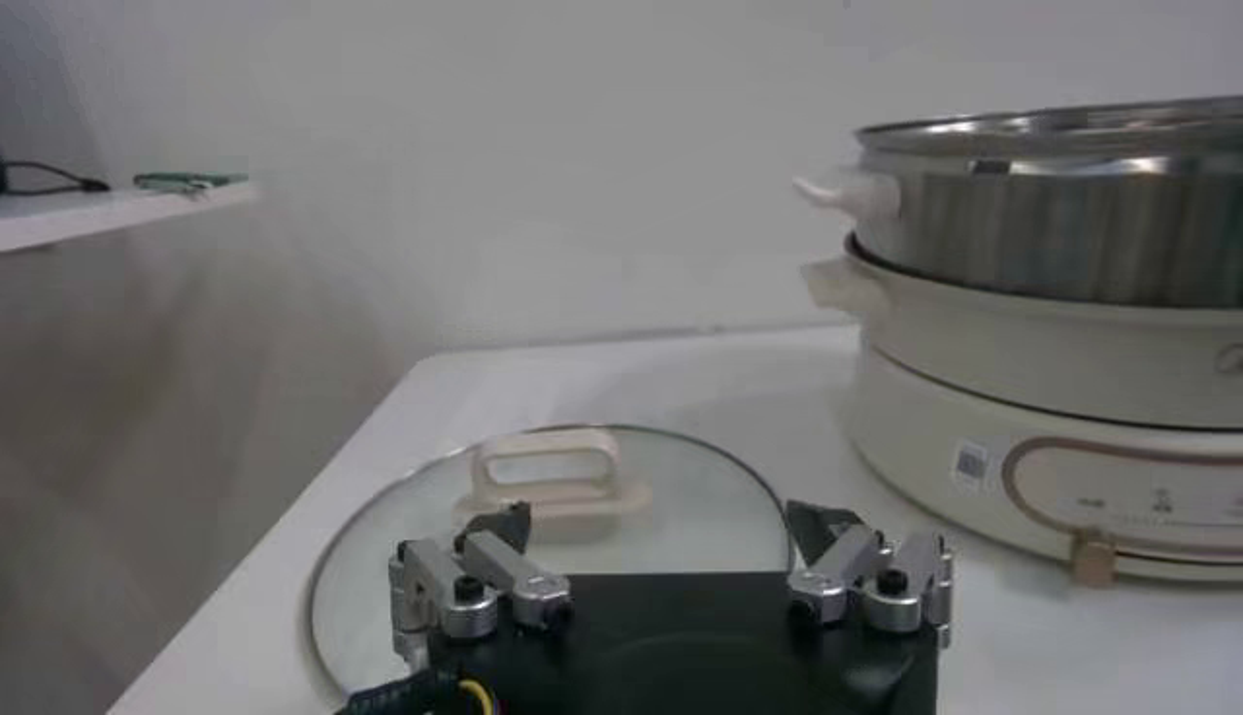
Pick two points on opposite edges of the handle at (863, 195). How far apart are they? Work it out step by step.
True size ≈ 5.3 cm
Edges: (803, 195), (900, 195)
Size in pixels = 900 − 803 = 97 px
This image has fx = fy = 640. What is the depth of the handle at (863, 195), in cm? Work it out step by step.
Depth = focal length × true size ÷ size in pixels = 640 × 5.3 ÷ 97 = 35.0 cm
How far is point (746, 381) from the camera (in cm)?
59.6
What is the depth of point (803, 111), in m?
0.637
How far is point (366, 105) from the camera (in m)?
0.643
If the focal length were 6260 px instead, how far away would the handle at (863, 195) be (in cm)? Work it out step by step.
Depth = focal length × true size ÷ size in pixels = 6260 × 5.3 ÷ 97 = 342.0 cm
